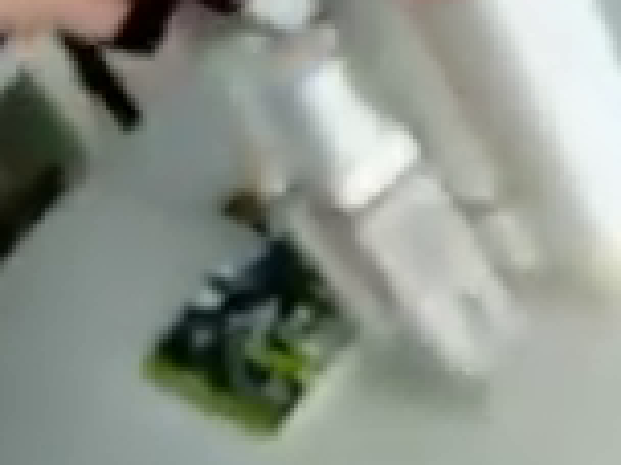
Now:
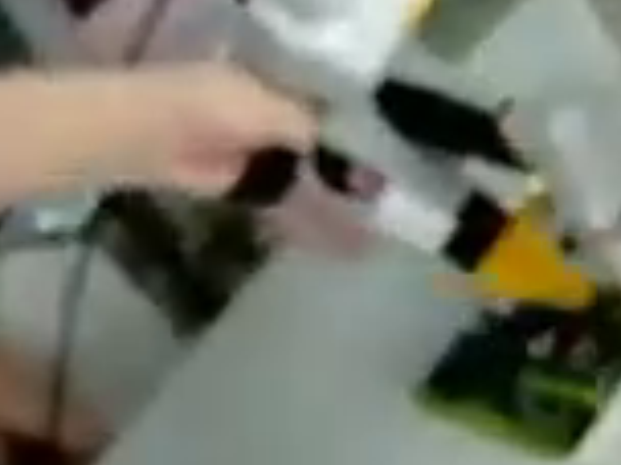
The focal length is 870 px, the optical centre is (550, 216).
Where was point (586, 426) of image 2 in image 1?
[295, 399]
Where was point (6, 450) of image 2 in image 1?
out of view
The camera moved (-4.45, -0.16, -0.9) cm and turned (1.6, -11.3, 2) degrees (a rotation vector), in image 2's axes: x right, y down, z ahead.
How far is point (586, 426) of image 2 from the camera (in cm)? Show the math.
In image 1: (295, 399)
Lens distortion: too large to triangulate
Estimated depth ≈ 31.4 cm
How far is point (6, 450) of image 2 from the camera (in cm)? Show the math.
In image 1: out of view, so can't triangulate
Estimated depth ≈ 142.1 cm
